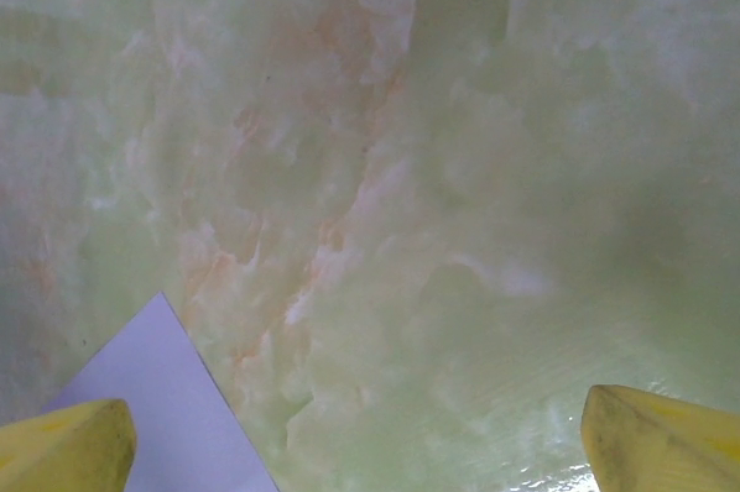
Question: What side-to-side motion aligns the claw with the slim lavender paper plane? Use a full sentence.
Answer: The lateral offset of the slim lavender paper plane from the gripper fingertips is 6.6 cm to the left.

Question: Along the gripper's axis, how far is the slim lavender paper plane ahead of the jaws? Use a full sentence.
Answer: The axial distance from the jaws to the slim lavender paper plane is 7.5 cm.

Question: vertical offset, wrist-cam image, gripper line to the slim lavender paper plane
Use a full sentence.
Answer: In the gripper's frame, the slim lavender paper plane sits relative to its pointing line, up or down, at 11.1 cm down.

